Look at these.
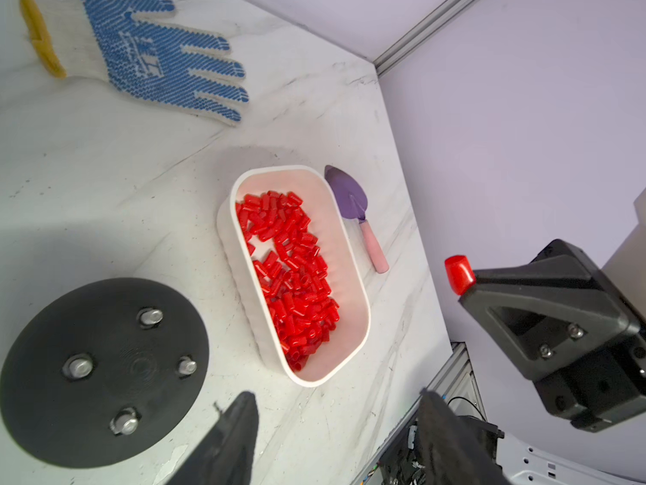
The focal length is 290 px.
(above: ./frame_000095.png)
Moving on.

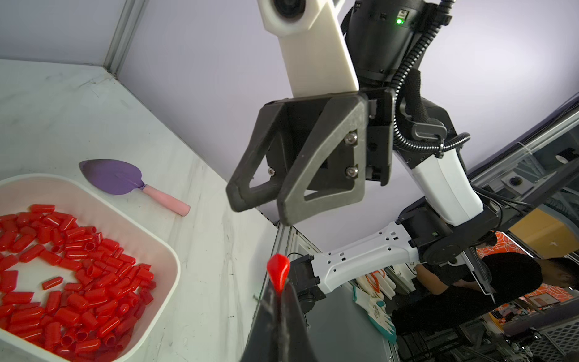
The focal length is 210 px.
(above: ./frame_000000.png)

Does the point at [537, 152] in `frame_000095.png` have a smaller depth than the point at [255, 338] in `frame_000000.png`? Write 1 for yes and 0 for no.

0

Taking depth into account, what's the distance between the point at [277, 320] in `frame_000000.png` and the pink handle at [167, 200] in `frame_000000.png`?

approx. 45.0 centimeters

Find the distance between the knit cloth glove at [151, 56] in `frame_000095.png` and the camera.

approx. 35.0 centimeters

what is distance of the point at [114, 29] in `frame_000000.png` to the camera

approx. 57.2 centimeters

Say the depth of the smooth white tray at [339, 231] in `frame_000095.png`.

approx. 42.0 centimeters

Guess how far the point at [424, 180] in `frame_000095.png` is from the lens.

approx. 74.8 centimeters

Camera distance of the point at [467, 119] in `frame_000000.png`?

approx. 58.1 centimeters

